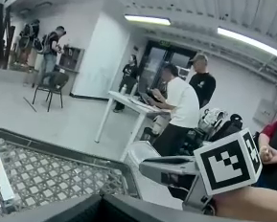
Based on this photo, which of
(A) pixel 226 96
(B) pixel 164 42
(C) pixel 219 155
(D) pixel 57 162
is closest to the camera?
(C) pixel 219 155

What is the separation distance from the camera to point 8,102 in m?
1.797

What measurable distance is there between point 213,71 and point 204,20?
1667mm

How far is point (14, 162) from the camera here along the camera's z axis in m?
0.336

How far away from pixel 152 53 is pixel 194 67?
331.0 centimetres

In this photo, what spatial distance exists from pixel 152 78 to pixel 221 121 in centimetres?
280.2

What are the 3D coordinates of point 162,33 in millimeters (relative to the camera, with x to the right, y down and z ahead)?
(844, -2466, 4524)

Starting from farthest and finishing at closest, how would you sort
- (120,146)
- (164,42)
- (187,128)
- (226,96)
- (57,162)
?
(164,42) > (226,96) > (120,146) > (187,128) > (57,162)

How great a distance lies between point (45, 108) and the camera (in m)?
2.222

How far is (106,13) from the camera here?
131.88 inches

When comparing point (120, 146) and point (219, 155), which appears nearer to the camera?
point (219, 155)

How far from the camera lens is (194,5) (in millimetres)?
2639

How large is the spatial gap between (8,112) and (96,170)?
200.2 centimetres

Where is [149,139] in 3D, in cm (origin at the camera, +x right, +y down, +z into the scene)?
(21.3, 49.9, 258.2)

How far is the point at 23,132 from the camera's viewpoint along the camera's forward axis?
1352 mm

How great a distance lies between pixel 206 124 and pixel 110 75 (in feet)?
9.862

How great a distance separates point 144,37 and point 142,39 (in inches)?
4.95

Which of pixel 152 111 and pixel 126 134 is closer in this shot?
pixel 152 111

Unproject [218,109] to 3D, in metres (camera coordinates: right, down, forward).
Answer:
(1.673, -0.048, 3.012)

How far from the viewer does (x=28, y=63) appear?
3930 millimetres

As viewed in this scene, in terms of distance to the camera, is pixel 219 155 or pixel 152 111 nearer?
pixel 219 155

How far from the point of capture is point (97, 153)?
1.725 m

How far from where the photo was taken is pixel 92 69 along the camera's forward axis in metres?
3.751
